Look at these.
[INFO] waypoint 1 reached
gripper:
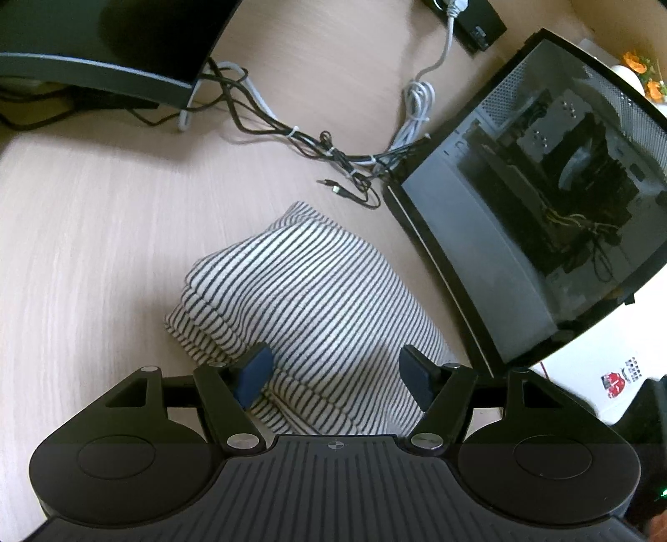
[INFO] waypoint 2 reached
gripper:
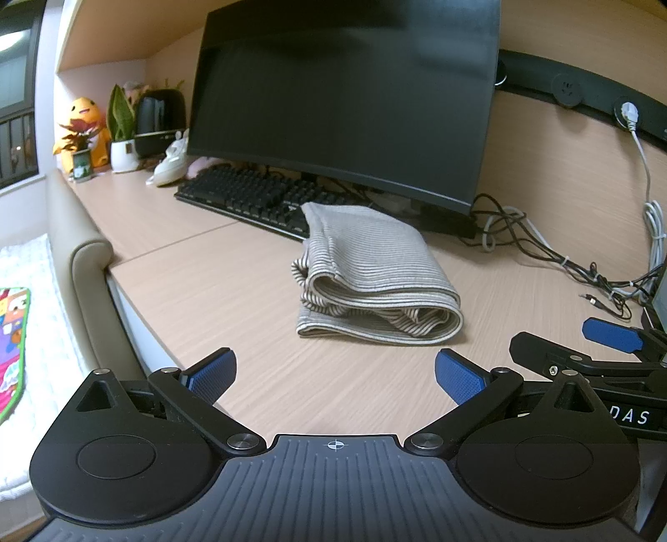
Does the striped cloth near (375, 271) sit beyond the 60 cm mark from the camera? nope
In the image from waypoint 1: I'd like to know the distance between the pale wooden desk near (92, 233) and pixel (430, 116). Between the pale wooden desk near (92, 233) and pixel (430, 116), the distance is 49.9 cm.
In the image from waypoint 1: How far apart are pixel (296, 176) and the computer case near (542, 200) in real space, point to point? distance from pixel (296, 176) to the computer case near (542, 200) is roughly 31.7 cm
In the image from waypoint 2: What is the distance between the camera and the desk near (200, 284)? The desk near (200, 284) is at a depth of 36.8 cm.
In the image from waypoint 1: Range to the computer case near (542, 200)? Looking through the camera, the computer case near (542, 200) is about 32.5 cm away.
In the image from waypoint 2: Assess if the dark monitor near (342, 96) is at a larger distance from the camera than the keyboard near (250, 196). nope
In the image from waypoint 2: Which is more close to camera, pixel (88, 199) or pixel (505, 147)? Comparing how far pixel (88, 199) and pixel (505, 147) are from the camera, the nearer is pixel (505, 147).
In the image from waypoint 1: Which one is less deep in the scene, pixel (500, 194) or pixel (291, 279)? Weighing pixel (500, 194) against pixel (291, 279) for camera distance, the nearer is pixel (291, 279).
